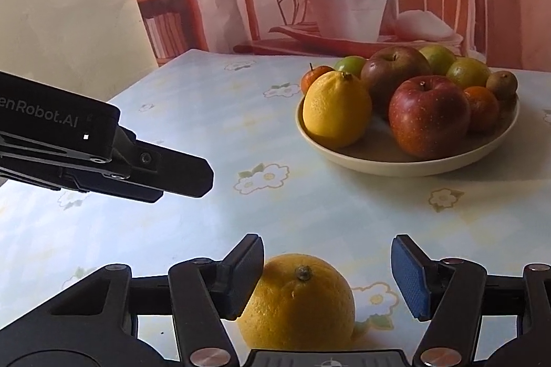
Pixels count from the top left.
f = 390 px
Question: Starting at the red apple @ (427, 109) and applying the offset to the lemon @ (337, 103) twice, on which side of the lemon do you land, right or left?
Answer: left

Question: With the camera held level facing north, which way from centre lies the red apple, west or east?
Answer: east

